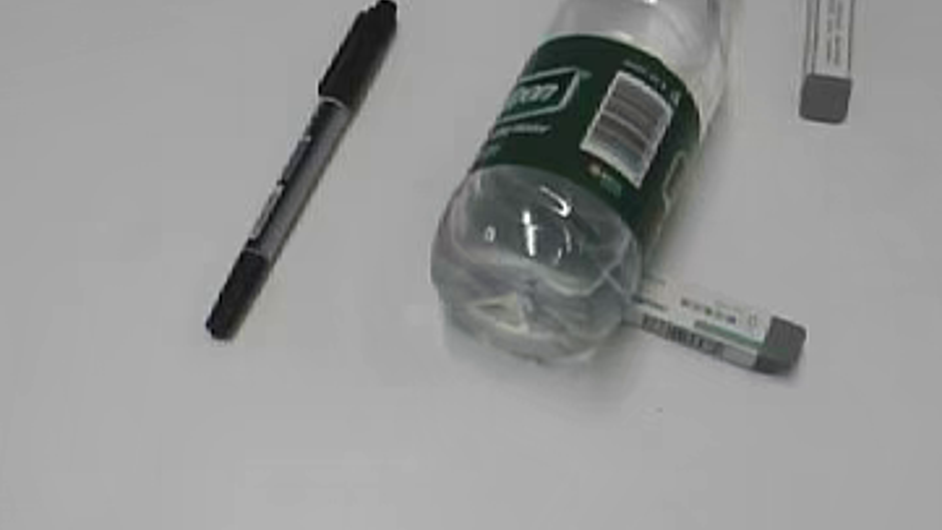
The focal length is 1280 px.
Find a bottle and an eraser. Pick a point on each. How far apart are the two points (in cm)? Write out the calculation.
Bottle: pixel (562, 202), depth ≈ 34.7 cm
Eraser: pixel (828, 50), depth ≈ 43.5 cm
Offset in the image plane ≈ 11.3 cm
Depth offset = 43.5 − 34.7 = 8.8 cm
Total distance = √(offset in the image plane² + depth offset²) = √(11.3² + 8.8²) = 14.3 cm
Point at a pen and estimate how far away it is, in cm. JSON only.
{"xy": [343, 90], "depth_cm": 42.2}
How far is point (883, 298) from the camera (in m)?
0.40
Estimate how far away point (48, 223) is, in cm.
40.4
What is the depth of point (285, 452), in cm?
36.7
